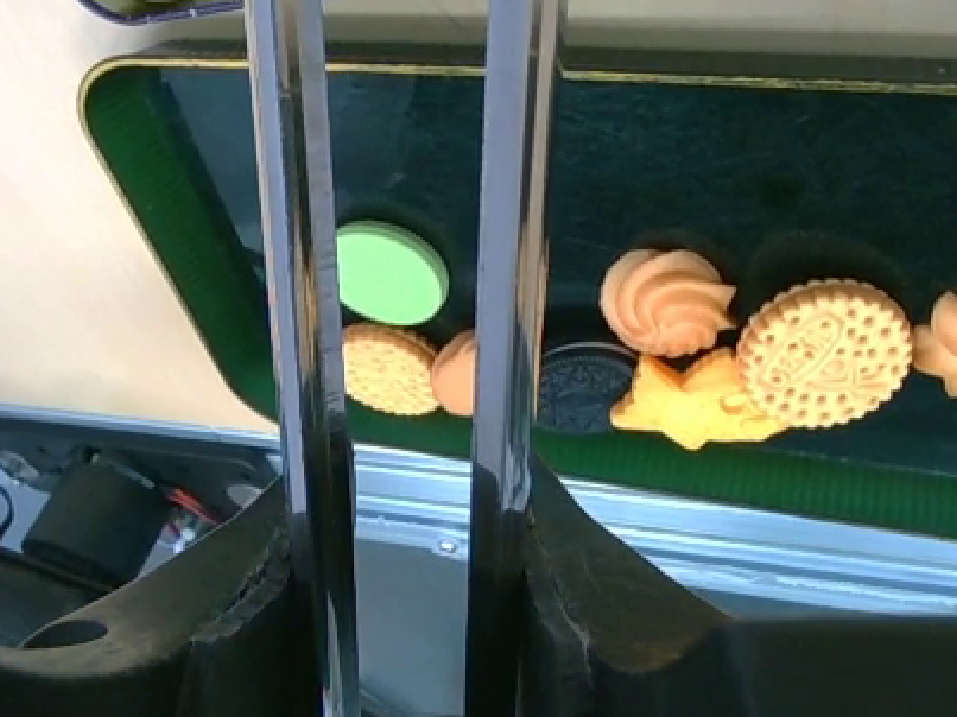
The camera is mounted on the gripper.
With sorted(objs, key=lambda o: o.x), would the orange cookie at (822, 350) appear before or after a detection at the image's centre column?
after
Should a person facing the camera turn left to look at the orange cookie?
yes
